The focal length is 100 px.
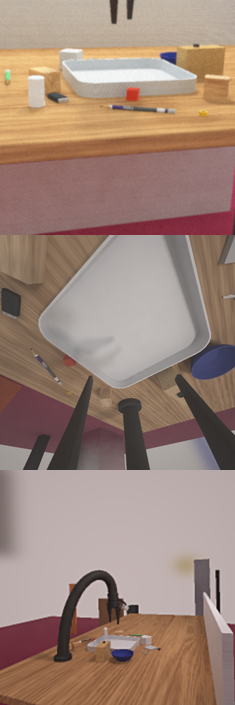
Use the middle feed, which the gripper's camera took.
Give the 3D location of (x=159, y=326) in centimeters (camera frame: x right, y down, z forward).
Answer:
(8.8, -5.3, 21.8)

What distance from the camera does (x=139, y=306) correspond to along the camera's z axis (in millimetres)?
192

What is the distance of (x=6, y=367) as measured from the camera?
0.271 meters

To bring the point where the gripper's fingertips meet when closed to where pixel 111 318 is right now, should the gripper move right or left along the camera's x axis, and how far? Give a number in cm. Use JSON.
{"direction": "left", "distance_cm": 3.0}

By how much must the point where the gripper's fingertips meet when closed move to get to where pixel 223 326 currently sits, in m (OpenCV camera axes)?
(0.214, -0.084, 0.115)

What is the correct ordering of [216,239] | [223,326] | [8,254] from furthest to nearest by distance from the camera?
[223,326] > [216,239] > [8,254]

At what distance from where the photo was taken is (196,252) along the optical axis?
154mm

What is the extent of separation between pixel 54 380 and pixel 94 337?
0.196m

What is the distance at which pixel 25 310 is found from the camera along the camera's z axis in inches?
7.52

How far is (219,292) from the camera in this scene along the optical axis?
0.612 ft

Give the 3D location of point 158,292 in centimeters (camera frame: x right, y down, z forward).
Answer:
(7.2, -10.4, 18.0)

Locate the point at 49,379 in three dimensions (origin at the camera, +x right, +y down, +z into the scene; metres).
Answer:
(-0.199, 0.079, 0.304)

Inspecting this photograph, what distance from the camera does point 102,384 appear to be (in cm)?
32.8

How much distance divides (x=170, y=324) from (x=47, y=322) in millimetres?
246

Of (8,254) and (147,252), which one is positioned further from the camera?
(147,252)

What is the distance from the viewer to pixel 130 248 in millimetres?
146

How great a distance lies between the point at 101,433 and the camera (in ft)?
7.248

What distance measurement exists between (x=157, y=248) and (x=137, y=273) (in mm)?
37

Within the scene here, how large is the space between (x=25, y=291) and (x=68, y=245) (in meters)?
0.103

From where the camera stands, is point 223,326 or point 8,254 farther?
point 223,326

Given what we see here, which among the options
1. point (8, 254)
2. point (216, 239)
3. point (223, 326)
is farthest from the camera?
point (223, 326)

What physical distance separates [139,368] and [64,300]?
0.758ft

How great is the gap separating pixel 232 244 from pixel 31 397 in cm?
213.2

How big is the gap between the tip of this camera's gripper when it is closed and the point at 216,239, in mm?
225

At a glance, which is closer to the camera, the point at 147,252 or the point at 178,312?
the point at 147,252

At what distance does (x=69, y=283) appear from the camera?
145 millimetres
